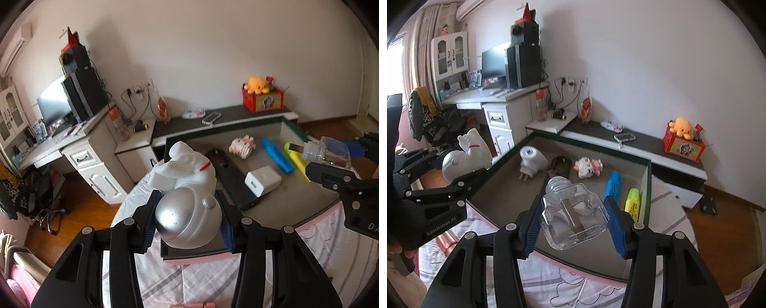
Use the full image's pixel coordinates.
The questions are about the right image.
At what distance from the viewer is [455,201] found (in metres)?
0.093

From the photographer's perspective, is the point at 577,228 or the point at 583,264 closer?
the point at 577,228

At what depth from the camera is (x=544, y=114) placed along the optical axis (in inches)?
42.75

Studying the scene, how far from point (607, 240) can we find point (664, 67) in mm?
1118

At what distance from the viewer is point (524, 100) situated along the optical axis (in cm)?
96.4

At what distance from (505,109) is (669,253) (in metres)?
1.016

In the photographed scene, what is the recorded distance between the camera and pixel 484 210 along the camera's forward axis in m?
0.214

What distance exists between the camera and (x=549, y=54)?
0.980 meters

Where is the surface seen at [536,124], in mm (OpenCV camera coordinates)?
(-293, -298, 1089)

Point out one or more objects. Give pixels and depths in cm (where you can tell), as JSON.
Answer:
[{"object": "clear glass bottle", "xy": [574, 213]}, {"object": "yellow highlighter", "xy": [633, 201], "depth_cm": 22.8}]

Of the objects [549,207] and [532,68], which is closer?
[549,207]

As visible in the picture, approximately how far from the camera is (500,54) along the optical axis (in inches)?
38.20

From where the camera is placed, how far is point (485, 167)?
15.0cm

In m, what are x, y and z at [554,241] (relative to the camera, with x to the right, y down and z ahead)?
(-0.013, 0.055, 0.092)

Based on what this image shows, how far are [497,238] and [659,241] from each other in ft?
0.285

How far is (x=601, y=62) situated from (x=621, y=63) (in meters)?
0.157

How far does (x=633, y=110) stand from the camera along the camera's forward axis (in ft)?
3.358

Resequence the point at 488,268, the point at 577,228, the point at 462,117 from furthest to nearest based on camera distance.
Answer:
the point at 462,117 → the point at 488,268 → the point at 577,228
